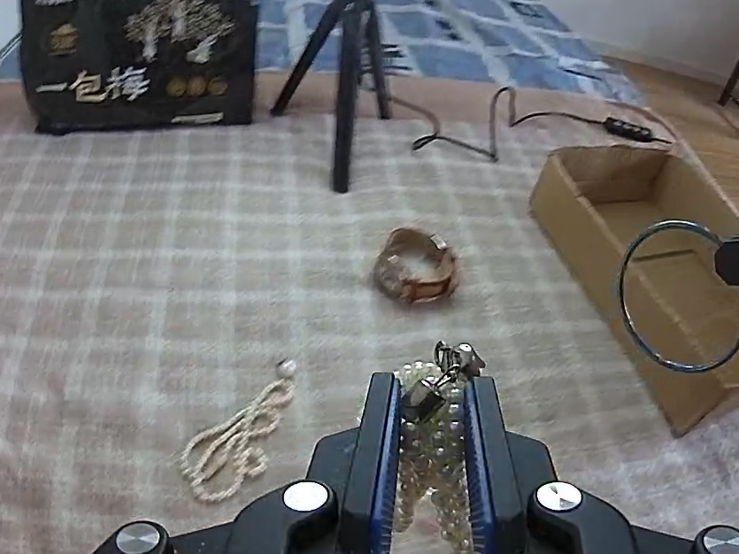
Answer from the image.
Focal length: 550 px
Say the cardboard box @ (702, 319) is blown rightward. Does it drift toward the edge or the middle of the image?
The edge.
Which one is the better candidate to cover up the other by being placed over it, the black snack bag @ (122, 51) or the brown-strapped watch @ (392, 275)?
The black snack bag.
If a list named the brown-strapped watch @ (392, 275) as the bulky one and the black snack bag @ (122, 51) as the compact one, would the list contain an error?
Yes.
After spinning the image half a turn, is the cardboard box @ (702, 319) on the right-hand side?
No.
